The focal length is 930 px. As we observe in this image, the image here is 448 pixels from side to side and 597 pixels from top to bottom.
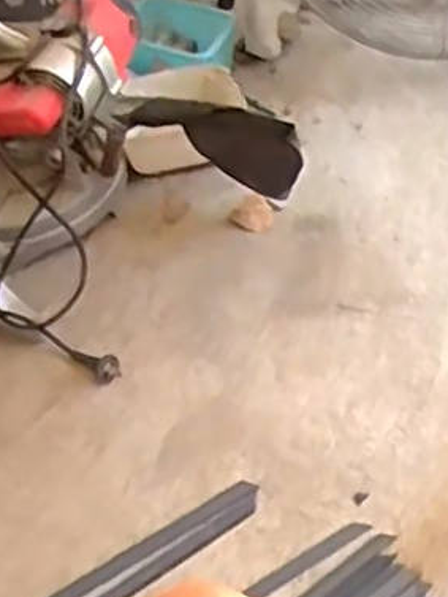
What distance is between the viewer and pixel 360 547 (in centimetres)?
98.3

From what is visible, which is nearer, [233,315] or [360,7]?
[233,315]

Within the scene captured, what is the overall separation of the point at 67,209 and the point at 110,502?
0.388 meters

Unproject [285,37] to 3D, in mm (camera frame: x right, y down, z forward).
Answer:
(101, -426, 1498)

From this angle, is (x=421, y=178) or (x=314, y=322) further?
(x=421, y=178)

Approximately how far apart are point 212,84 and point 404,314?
0.440 m

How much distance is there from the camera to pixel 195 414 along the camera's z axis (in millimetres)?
1106

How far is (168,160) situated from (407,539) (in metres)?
0.630

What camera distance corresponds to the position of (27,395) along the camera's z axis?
1.125m

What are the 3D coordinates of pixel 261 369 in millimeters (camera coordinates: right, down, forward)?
(46, 86, 1116)

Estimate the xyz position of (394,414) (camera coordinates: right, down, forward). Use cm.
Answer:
(19.9, 13.5, 106.9)

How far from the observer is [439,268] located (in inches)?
47.68

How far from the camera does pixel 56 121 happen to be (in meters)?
1.063

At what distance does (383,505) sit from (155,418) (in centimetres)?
28.5

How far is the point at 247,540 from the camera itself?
1001mm

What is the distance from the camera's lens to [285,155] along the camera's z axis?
1138mm

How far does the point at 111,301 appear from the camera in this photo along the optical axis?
3.907 feet

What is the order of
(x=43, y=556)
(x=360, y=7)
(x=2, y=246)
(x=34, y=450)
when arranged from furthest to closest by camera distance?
1. (x=360, y=7)
2. (x=2, y=246)
3. (x=34, y=450)
4. (x=43, y=556)

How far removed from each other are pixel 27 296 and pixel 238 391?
294mm

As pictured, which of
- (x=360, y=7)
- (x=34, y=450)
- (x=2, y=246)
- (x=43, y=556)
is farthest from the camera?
(x=360, y=7)

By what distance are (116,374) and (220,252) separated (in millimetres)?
229

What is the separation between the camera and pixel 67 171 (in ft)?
3.923

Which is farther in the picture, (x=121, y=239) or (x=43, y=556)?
(x=121, y=239)
